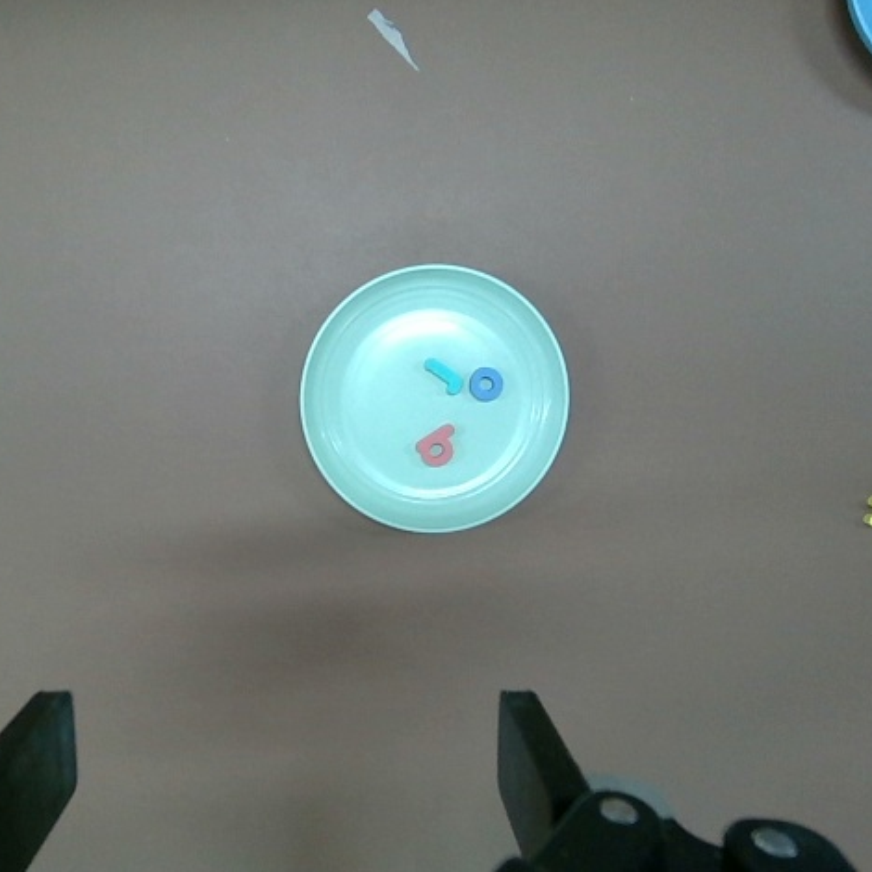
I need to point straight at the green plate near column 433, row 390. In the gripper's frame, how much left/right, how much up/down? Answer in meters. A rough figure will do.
right: 0.08 m, up: 0.06 m
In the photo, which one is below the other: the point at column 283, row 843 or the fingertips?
the point at column 283, row 843
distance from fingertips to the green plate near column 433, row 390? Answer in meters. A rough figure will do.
0.40 m
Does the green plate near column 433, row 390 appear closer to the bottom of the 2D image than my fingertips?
no
